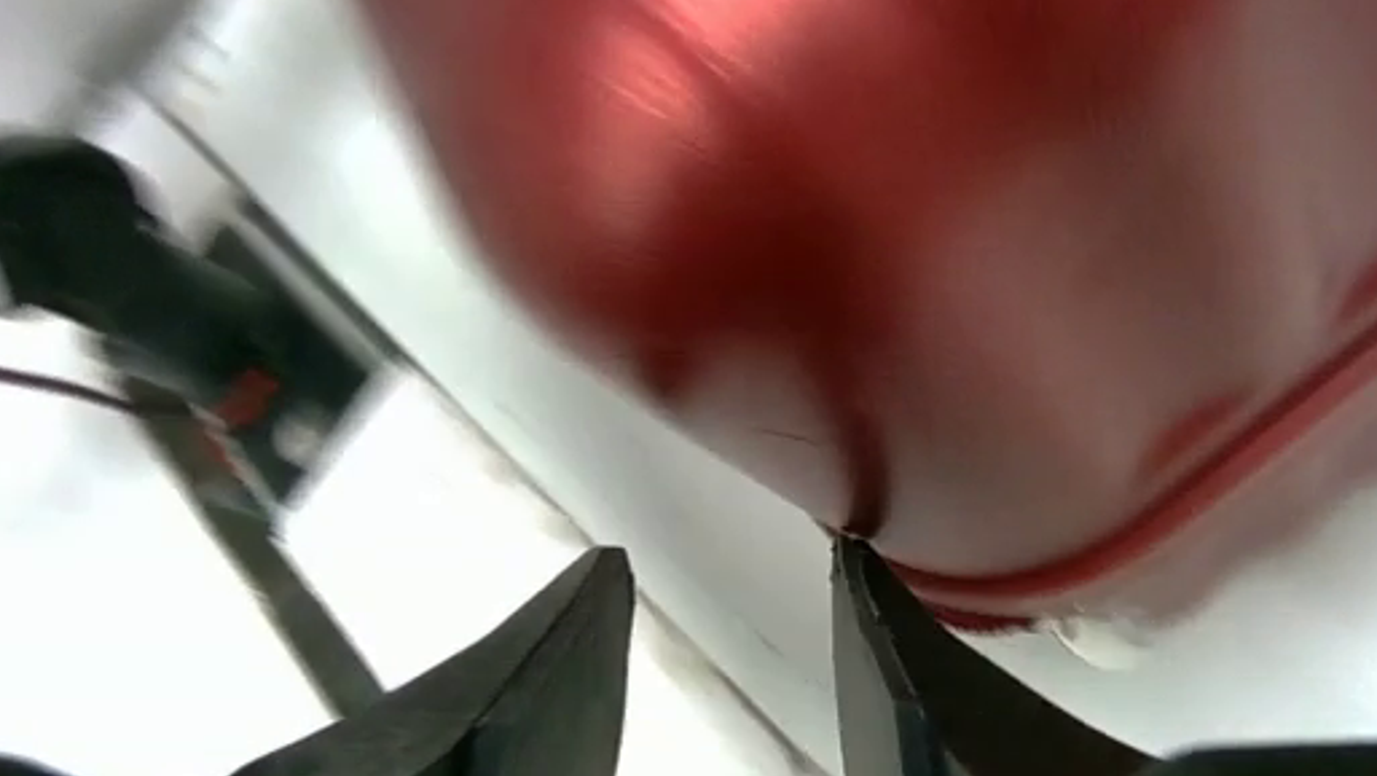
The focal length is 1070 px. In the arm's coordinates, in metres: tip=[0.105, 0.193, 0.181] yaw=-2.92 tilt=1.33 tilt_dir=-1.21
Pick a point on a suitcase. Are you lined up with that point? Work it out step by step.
Suitcase: at (844, 41)
Where the gripper would land if it went straight down: (1052, 712)
Error right in the image ≈ 0.048 m (measured parallel to the ground, though from here the point appears left of the landing spot)
Error up in the image ≈ 0.022 m
Image right, in the arm's axes = (cos(yaw), sin(yaw)) = (cos(-2.92), sin(-2.92)) = (-0.976, -0.220)
Image up, in the arm's axes = (-sin(yaw), cos(yaw)) = (0.220, -0.976)
Move = error right × image right + error up × image up = 0.048 × (-0.976, -0.220) + 0.022 × (0.220, -0.976) = (-0.042, -0.032) m
Goal = tip + move = (0.105, 0.193) + (-0.042, -0.032) = (0.063, 0.161) m
Length of the move = √((-0.042)² + (-0.032)²) = 0.053 m
Lined up (within 0.02 m)? 0.053 ≥ 0.02, so no
